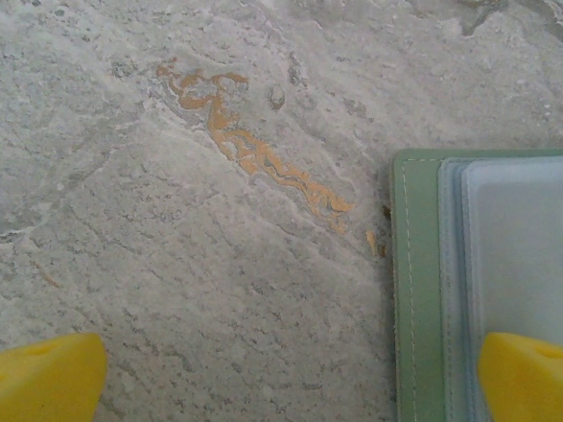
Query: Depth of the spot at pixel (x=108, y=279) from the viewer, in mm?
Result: Roughly 106 mm from the viewpoint.
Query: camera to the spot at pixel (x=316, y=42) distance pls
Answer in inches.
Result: It's roughly 4.5 in from the lens.
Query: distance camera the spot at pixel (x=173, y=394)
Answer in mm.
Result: About 102 mm from the camera.
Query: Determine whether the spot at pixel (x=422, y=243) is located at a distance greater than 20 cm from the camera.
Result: nope
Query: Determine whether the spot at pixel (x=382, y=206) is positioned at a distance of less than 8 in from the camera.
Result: yep
